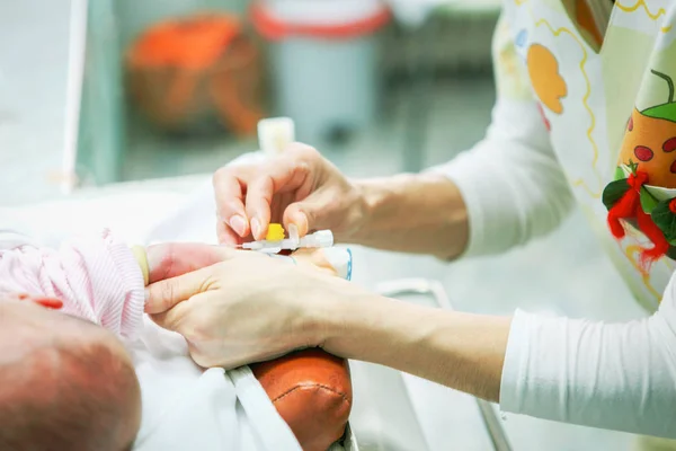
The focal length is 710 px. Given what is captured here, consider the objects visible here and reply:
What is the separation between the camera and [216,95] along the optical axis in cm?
249

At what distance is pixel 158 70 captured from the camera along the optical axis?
94.8 inches

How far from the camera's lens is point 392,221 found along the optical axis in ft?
3.33

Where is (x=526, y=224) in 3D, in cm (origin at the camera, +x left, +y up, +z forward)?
(-29, 0, 109)

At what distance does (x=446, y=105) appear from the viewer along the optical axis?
269cm

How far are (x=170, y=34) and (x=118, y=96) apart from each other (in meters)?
0.61

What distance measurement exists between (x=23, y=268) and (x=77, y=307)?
0.25 feet

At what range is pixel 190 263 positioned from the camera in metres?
0.77

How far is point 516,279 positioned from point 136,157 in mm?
1481

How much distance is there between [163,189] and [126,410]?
563 millimetres

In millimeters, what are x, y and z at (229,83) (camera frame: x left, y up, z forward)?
(379, 493, 2482)

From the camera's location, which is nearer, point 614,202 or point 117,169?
point 614,202

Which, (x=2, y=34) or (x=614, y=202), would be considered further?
(x=2, y=34)

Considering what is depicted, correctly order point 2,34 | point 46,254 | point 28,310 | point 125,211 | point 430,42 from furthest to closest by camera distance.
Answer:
point 430,42 → point 2,34 → point 125,211 → point 46,254 → point 28,310

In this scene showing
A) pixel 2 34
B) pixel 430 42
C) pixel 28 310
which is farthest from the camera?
pixel 430 42

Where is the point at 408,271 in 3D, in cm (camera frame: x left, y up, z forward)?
(-12, -8, 121)

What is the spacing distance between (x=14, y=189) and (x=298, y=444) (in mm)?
718

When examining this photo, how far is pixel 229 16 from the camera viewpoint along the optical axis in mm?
2561

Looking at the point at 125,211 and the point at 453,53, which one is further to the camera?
the point at 453,53

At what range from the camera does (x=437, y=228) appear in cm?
105

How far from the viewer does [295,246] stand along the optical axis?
2.70 ft

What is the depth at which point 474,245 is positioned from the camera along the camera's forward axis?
1.08 meters

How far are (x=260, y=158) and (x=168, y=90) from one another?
1519 millimetres
